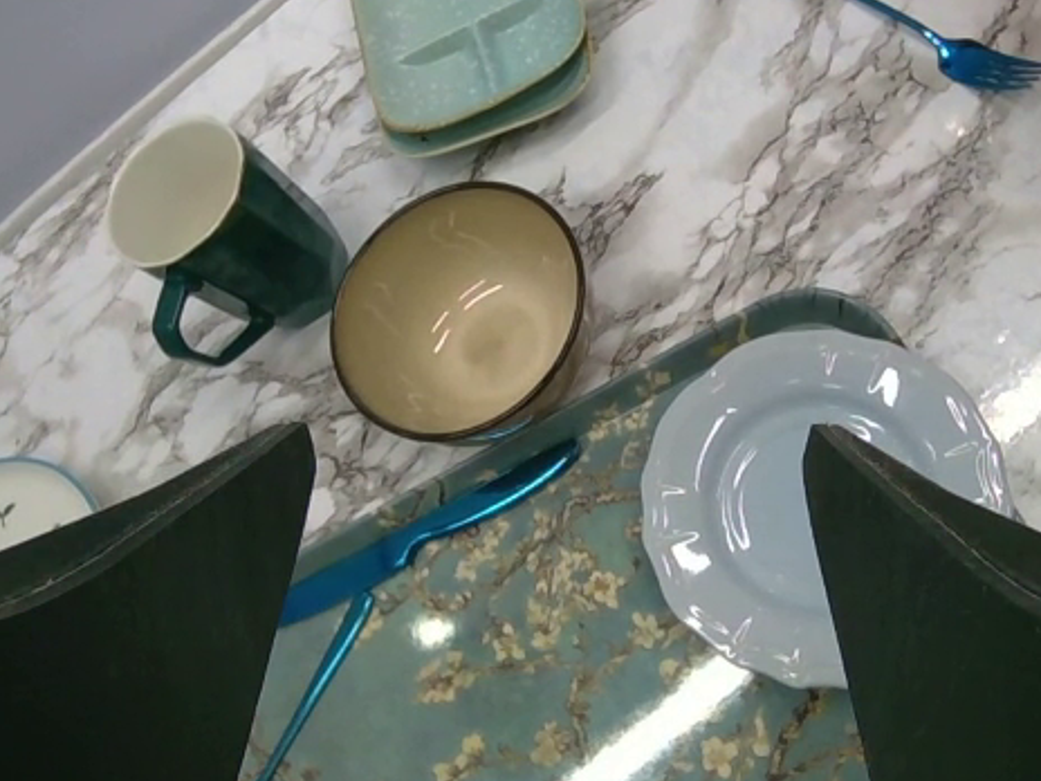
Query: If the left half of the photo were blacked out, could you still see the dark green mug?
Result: No
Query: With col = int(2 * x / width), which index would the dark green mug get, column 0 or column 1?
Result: Column 0
